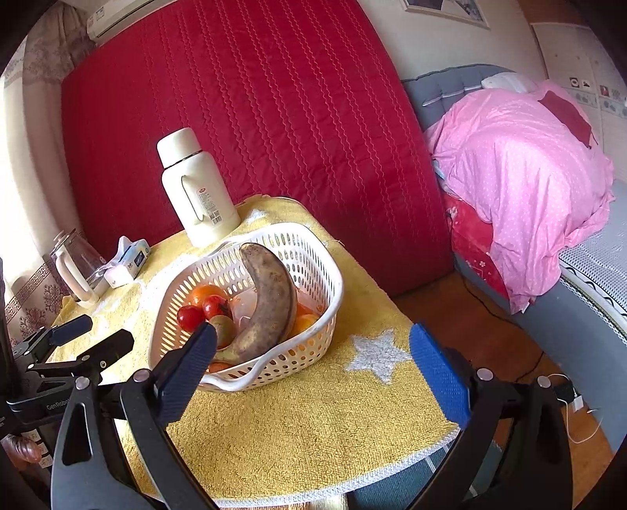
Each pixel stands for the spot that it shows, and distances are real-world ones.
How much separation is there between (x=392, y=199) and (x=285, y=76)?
28.38 inches

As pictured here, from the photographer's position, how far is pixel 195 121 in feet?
2.695

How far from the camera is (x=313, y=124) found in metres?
0.890

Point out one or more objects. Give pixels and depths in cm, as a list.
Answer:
- brown-spotted overripe banana [269,302]: 16.8 cm

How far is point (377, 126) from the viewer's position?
2.984ft

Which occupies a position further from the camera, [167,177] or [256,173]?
[256,173]

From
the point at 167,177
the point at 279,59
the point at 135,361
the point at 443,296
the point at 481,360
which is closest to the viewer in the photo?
the point at 135,361

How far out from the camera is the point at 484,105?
80.4 cm

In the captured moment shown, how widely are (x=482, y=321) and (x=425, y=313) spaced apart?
0.278 metres

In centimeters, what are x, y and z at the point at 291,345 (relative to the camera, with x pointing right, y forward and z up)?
(-1.0, 12.7, -4.9)

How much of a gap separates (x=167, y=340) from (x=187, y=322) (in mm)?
27

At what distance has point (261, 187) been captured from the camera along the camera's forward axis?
93.7 centimetres

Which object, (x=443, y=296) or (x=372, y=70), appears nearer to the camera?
(x=372, y=70)

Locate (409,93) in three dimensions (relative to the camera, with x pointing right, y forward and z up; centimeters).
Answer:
(55.1, 103.4, 91.6)

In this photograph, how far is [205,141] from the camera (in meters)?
0.854

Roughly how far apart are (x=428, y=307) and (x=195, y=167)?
42.23 inches

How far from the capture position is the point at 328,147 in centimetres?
92.0

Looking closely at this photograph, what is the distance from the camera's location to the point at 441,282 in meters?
1.110
